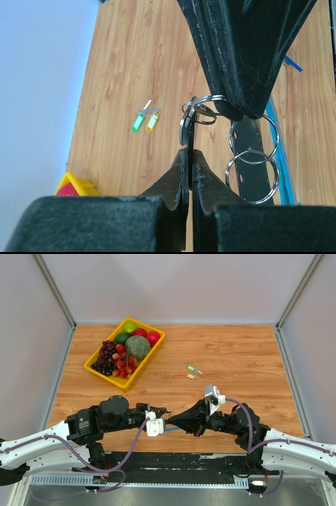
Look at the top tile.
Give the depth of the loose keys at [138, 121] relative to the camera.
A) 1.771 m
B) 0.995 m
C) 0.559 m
C
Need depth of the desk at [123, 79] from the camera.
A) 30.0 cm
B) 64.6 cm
B
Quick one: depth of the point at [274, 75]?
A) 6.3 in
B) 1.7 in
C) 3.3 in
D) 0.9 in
C
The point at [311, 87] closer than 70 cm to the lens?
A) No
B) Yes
B
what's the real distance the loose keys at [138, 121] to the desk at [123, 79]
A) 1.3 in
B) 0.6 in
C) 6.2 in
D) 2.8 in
C
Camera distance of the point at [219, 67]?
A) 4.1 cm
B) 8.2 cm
B
